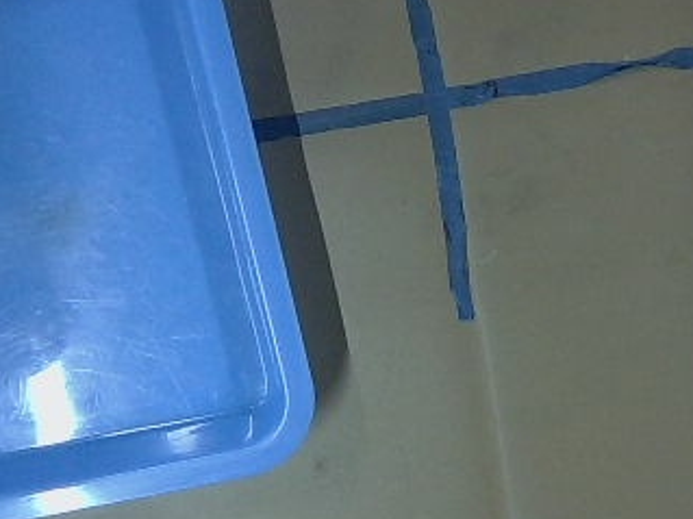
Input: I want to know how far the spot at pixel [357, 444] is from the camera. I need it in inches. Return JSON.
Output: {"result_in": 19.2}
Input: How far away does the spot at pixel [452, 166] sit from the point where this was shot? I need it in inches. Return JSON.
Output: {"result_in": 18.2}
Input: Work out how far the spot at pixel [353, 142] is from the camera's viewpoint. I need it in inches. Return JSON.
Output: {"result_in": 18.2}
